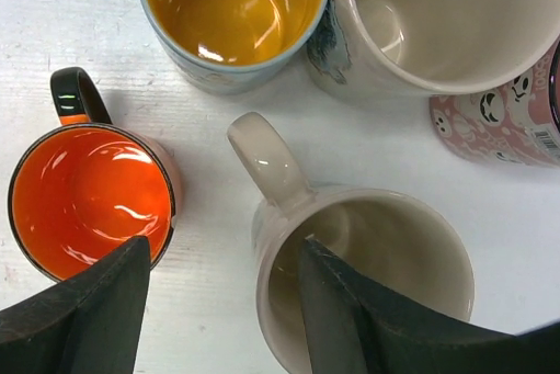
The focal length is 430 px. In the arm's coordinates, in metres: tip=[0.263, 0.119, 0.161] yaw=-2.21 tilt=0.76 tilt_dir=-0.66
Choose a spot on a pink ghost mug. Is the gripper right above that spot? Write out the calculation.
Pink ghost mug: pixel (526, 122)
Spot straight below the gripper: (221, 194)
Gap right in the picture ≈ 0.151 m
Gap up in the picture ≈ 0.047 m
Picture right, in the arm's axes = (cos(yaw), sin(yaw)) = (cos(-2.21), sin(-2.21)) = (-0.597, -0.803)
Picture up, in the arm's axes = (-sin(yaw), cos(yaw)) = (0.803, -0.597)
Move = gap right × picture right + gap up × picture up = 0.151 × (-0.597, -0.803) + 0.047 × (0.803, -0.597) = (-0.052, -0.149) m
New position = tip + move = (0.263, 0.119) + (-0.052, -0.149) = (0.211, -0.030) m
Distance to move = √((-0.052)² + (-0.149)²) = 0.158 m
Lined up (within 0.02 m)? 0.158 ≥ 0.02, so no
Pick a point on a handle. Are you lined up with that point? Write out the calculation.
Handle: pixel (78, 101)
Spot straight below the gripper: (221, 194)
Gap right in the picture ≈ -0.075 m
Gap up in the picture ≈ 0.058 m
Picture right, in the arm's axes = (cos(yaw), sin(yaw)) = (cos(-2.21), sin(-2.21)) = (-0.597, -0.803)
Picture up, in the arm's axes = (-sin(yaw), cos(yaw)) = (0.803, -0.597)
Move = gap right × picture right + gap up × picture up = -0.075 × (-0.597, -0.803) + 0.058 × (0.803, -0.597) = (0.091, 0.026) m
New position = tip + move = (0.263, 0.119) + (0.091, 0.026) = (0.354, 0.145) m
Distance to move = √(0.091² + 0.026²) = 0.095 m
Lined up (within 0.02 m)? 0.095 ≥ 0.02, so no
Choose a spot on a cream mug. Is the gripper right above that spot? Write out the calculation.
Cream mug: pixel (293, 207)
Spot straight below the gripper: (221, 194)
Gap right in the picture ≈ 0.032 m
Gap up in the picture ≈ 0.007 m (as if seen from straight overhead; perspective puts the point's pixel below the landing spot)
Picture right, in the arm's axes = (cos(yaw), sin(yaw)) = (cos(-2.21), sin(-2.21)) = (-0.597, -0.803)
Picture up, in the arm's axes = (-sin(yaw), cos(yaw)) = (0.803, -0.597)
Move = gap right × picture right + gap up × picture up = 0.032 × (-0.597, -0.803) + 0.007 × (0.803, -0.597) = (-0.013, -0.030) m
New position = tip + move = (0.263, 0.119) + (-0.013, -0.030) = (0.250, 0.089) m
Distance to move = √((-0.013)² + (-0.030)²) = 0.033 m
Lined up (within 0.02 m)? 0.033 ≥ 0.02, so no
